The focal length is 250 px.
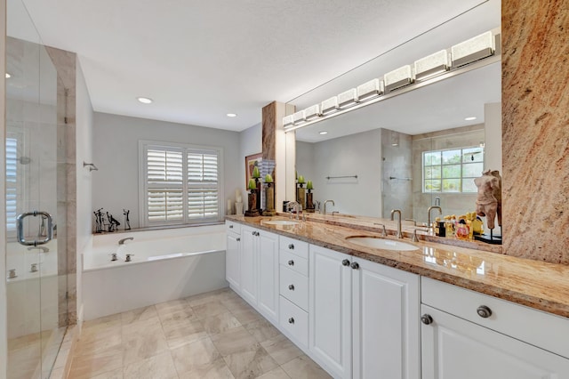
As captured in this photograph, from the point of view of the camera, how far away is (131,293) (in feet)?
8.45

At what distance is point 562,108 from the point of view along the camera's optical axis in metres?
1.09

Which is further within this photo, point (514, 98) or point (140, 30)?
point (140, 30)

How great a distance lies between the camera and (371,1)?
1.43 meters

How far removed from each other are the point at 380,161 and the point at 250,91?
5.30ft

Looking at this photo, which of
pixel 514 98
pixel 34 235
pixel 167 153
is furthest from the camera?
pixel 167 153

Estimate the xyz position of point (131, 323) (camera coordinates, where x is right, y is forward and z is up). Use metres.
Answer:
(-1.44, 2.32, -1.26)

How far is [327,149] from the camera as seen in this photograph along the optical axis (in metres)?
2.67

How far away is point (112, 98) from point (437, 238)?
3.66 m

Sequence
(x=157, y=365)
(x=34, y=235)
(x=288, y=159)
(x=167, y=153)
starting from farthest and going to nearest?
(x=167, y=153), (x=288, y=159), (x=157, y=365), (x=34, y=235)

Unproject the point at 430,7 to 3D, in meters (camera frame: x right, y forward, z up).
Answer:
(0.87, 1.47, 1.08)

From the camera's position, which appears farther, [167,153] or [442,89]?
[167,153]

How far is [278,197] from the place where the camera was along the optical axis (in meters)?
3.12

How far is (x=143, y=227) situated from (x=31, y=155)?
256 cm

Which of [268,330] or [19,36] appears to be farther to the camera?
[268,330]

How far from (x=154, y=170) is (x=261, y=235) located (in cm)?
258

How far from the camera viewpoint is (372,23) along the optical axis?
5.32ft

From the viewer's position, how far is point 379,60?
2023 millimetres

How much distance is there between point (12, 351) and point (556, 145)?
8.67 feet

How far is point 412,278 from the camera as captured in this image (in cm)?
112

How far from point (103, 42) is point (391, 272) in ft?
8.16

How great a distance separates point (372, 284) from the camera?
1.29 metres

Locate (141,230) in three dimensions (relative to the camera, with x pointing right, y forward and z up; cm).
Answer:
(-210, 363, -61)
